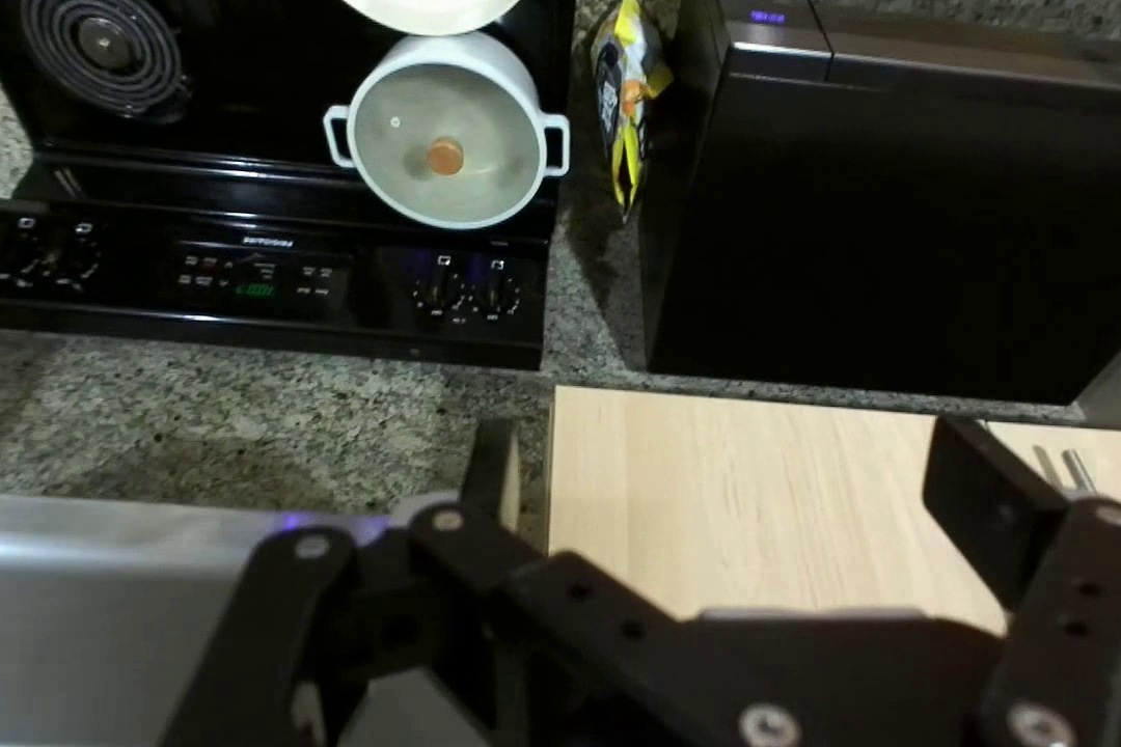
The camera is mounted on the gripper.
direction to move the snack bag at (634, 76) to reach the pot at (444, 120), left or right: left
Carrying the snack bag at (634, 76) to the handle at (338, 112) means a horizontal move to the left in the frame.
